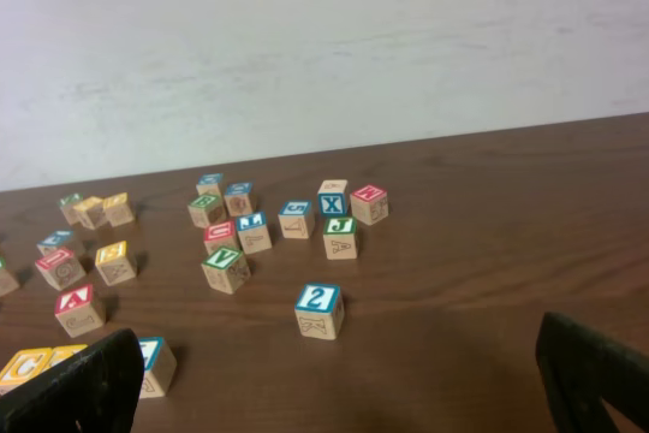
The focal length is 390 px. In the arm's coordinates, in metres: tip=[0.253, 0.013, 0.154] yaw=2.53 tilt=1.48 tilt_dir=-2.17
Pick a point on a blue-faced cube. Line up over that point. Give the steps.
Blue-faced cube: pixel (251, 223)
Where the gripper would land: below the image
Offset right in the image ≈ -0.101 m
Offset up in the image ≈ 0.286 m
Image right, in the arm's axes = (cos(yaw), sin(yaw)) = (cos(2.53), sin(2.53)) = (-0.819, 0.574)
Image up, in the arm's axes = (-sin(yaw), cos(yaw)) = (-0.574, -0.819)
Move = offset right · image right + offset up · image up = -0.101 · (-0.819, 0.574) + 0.286 · (-0.574, -0.819) = (-0.081, -0.292) m
Goal = tip + move = (0.253, 0.013) + (-0.081, -0.292) = (0.172, -0.279) m
Distance to move = √((-0.081)² + (-0.292)²) = 0.303 m
Lined up already (within 0.02 m)? 0.303 ≥ 0.02, so no
